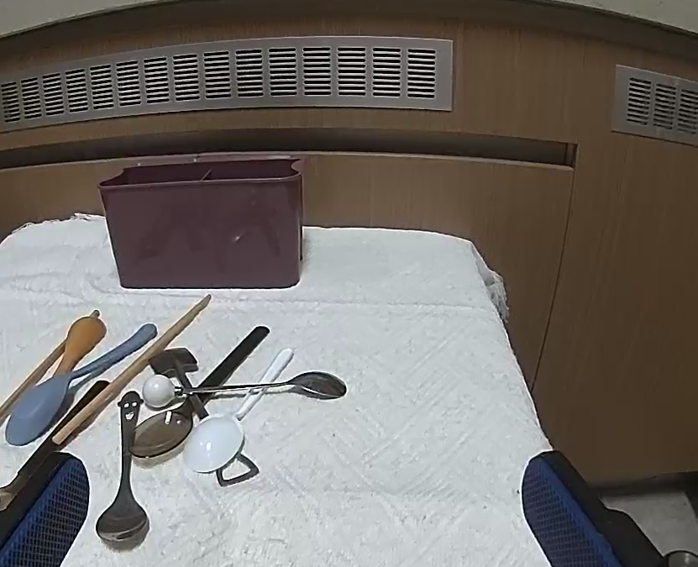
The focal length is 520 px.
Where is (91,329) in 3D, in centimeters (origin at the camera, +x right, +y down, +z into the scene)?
(-21.5, 3.8, 39.4)

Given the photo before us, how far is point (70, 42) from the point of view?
521 millimetres

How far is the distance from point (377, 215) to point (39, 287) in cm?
38.6

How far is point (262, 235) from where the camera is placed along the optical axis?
1.486 ft

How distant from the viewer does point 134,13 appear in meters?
0.507

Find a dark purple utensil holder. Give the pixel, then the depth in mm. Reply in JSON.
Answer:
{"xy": [206, 225], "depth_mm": 446}

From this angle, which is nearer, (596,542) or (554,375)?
(596,542)

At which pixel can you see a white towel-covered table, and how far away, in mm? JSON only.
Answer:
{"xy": [376, 490], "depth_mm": 266}

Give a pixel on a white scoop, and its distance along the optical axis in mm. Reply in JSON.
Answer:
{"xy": [214, 443], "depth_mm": 292}

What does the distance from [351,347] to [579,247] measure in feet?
1.187

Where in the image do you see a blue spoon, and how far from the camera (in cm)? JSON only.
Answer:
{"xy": [44, 406], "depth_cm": 29.6}

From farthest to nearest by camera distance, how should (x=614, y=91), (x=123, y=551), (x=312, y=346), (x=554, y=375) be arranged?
(x=554, y=375), (x=614, y=91), (x=312, y=346), (x=123, y=551)

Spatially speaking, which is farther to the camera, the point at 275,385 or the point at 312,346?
the point at 312,346

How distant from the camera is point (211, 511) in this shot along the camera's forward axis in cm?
24.8

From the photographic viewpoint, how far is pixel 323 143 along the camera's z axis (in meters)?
0.572

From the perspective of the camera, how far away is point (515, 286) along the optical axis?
2.052 feet

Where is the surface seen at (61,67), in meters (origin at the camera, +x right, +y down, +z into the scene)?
(-0.353, -0.276, 0.536)

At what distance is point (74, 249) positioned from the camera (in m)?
0.555

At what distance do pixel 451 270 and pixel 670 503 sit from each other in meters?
0.738

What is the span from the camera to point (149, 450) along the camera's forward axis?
27.7cm

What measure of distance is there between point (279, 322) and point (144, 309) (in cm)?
12.5
